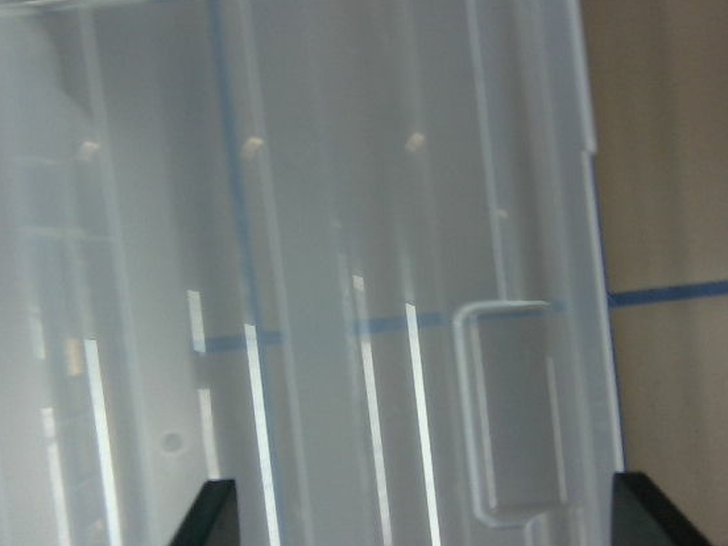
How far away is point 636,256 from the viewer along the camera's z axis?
0.42m

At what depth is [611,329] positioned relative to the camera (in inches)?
16.49

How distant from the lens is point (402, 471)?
0.42m

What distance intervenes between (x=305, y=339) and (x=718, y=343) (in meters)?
0.28

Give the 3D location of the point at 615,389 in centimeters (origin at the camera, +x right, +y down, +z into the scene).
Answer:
(17.3, 8.0, 42.0)

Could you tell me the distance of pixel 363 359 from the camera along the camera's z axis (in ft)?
1.39

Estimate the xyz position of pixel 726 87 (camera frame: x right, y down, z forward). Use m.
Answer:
(0.247, -0.127, 0.411)

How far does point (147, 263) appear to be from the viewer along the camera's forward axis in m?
0.42

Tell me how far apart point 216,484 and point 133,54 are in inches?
13.97

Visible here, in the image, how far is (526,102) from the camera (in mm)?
414

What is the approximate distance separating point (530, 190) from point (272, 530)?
0.964 ft

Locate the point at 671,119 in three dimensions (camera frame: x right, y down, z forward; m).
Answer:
(0.210, -0.105, 0.413)

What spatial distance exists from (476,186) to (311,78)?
134mm

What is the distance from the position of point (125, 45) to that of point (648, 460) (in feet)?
1.50

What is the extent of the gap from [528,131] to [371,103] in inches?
4.27

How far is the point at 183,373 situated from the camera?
1.388ft

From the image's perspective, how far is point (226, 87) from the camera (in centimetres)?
41.5

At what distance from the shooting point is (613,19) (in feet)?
1.35
